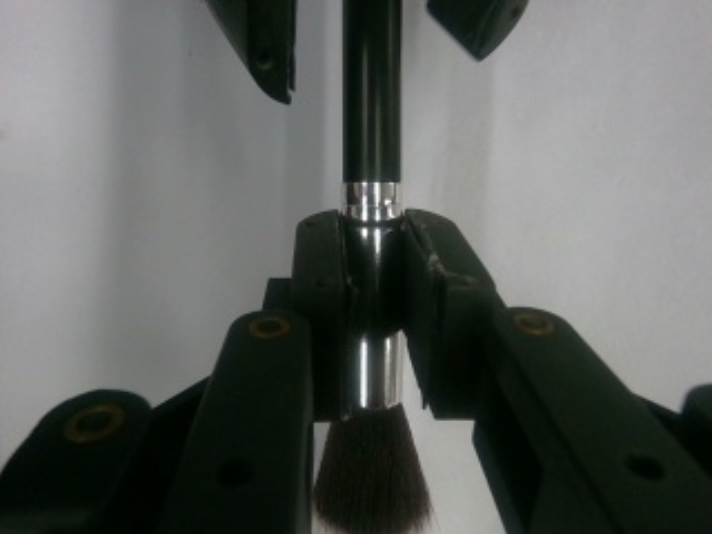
What distance is the black-handled brush near (x=372, y=101) from the camera at, in m? Leave out the unit. Answer: 0.084
how far between the black-handled brush near (x=372, y=101) and the surface at (x=143, y=305)
I need it in m. Leave out the unit. Answer: 0.114
In this photo, does the surface at (x=7, y=141) lie less than 0.07 m from the point the shot was taken from? Answer: Nope.
How far is it from the surface at (x=7, y=141) over to the surface at (x=655, y=388), in m? Leave out the unit. Answer: 0.232
